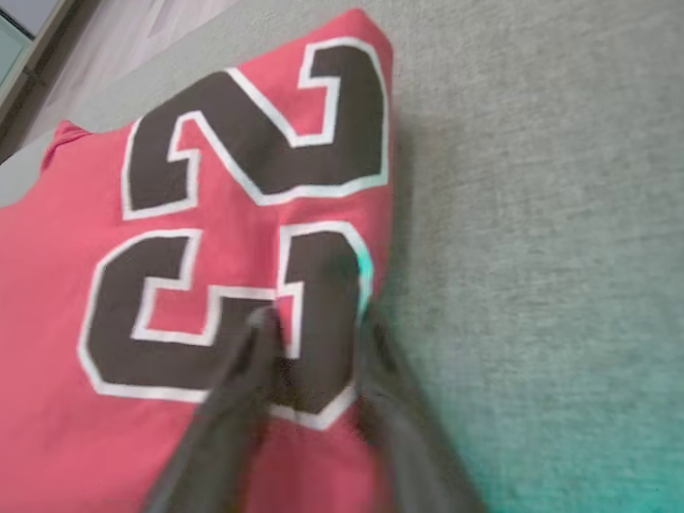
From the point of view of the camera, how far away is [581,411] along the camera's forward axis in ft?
0.253

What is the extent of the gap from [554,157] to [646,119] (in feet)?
0.058

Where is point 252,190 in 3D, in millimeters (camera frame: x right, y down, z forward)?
(-20, -15, 101)

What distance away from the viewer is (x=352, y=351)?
0.086m

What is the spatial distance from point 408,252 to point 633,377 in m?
0.051

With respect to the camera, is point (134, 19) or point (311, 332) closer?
point (311, 332)

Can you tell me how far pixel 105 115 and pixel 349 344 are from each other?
0.932ft

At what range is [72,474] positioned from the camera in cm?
9.0

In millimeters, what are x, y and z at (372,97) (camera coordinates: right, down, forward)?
(7, -35, 101)

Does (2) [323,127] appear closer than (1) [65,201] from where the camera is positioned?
Yes

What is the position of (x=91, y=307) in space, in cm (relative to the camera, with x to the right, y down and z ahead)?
(-6.1, 1.2, 10.4)

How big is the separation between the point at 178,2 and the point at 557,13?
1.844 meters

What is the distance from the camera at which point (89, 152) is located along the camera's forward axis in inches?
6.18

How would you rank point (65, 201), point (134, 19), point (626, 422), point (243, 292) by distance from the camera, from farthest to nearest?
point (134, 19) → point (65, 201) → point (243, 292) → point (626, 422)

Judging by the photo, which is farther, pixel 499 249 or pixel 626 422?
pixel 499 249

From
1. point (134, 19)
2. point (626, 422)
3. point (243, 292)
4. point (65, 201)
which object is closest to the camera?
point (626, 422)

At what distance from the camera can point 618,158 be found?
9.4 cm

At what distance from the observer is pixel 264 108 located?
0.103 m

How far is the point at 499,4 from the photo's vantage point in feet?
0.436

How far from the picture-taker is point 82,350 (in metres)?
0.100

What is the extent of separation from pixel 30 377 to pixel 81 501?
42 millimetres

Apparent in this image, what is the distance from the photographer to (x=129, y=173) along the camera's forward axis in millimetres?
116

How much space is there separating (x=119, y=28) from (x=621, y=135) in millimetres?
2267
